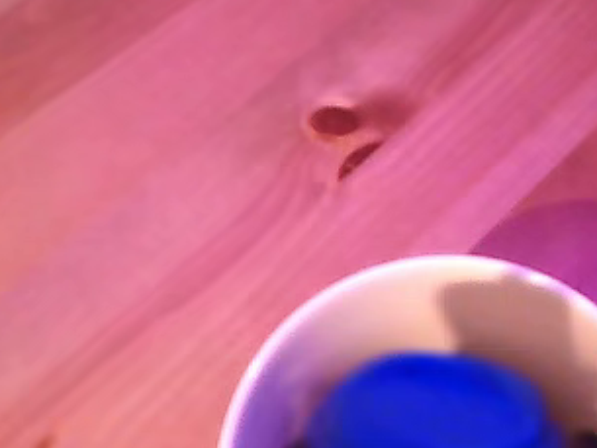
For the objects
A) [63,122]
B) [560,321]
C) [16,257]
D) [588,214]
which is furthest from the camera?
[63,122]

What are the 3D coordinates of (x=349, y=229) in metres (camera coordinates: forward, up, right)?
(0.269, -0.002, 0.015)

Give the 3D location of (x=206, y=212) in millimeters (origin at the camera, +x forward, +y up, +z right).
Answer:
(280, 3, -28)

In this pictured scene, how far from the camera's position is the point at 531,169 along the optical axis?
271 millimetres

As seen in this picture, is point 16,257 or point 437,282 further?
point 16,257

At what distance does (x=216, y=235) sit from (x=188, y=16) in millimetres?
91

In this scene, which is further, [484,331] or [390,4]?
[390,4]

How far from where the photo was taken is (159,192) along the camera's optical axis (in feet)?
0.939

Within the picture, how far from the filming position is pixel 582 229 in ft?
0.846

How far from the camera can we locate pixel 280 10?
1.044 feet

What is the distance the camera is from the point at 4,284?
27.7 cm

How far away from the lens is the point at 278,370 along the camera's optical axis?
0.169 metres

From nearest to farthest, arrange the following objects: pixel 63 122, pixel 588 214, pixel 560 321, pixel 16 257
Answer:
pixel 560 321 → pixel 588 214 → pixel 16 257 → pixel 63 122

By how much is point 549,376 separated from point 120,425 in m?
0.126

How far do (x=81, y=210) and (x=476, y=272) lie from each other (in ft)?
0.511

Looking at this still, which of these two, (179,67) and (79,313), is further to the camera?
(179,67)

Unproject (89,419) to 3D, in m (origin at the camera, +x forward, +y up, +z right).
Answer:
(0.251, -0.054, -0.057)

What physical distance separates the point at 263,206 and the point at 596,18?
132 millimetres

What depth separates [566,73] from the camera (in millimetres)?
288

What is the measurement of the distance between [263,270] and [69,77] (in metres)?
0.104

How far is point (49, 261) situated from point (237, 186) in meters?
0.060

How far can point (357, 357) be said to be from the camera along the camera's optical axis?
0.604 ft

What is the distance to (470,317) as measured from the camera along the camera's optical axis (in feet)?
0.587
